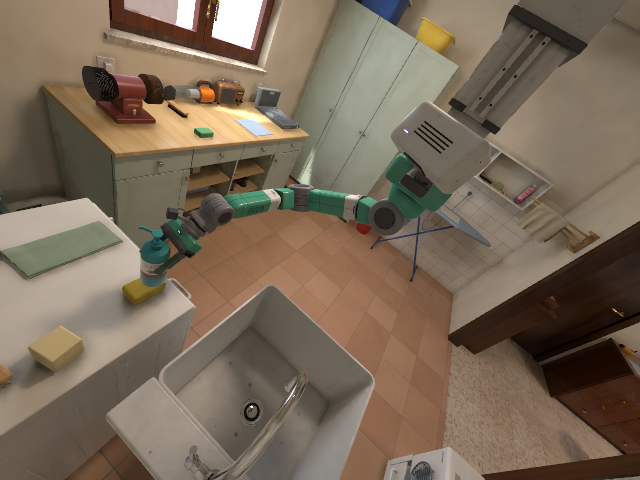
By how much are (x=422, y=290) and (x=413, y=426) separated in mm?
1580

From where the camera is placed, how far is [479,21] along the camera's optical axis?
2280 millimetres

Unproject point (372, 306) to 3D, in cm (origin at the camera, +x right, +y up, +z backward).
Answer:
(52.2, -66.1, -248.7)

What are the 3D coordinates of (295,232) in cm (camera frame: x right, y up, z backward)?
(-26.8, 8.2, -273.5)

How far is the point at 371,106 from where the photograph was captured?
260.6 cm

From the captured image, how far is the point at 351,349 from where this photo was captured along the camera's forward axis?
202.9 centimetres

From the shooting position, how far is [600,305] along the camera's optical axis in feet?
8.698

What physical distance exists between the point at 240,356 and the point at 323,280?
1.398m

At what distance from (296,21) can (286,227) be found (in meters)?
1.852

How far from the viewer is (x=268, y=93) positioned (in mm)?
2266

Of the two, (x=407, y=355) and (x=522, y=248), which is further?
(x=522, y=248)

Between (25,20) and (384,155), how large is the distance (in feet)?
8.422

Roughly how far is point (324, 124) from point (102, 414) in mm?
2943

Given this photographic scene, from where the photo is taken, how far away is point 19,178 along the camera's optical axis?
140.0 cm

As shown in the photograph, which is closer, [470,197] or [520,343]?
[470,197]

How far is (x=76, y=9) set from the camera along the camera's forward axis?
1.154 m

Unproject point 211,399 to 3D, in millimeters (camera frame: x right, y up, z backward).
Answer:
(-405, -596, -935)

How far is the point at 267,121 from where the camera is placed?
2.228 metres

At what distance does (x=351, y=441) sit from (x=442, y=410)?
1.724 meters

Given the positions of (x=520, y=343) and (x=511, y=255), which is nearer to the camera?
(x=511, y=255)

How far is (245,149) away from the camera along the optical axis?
188.5 centimetres

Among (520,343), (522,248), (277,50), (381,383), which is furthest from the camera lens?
(520,343)

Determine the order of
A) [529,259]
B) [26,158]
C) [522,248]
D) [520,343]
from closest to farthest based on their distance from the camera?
[26,158] → [529,259] → [522,248] → [520,343]
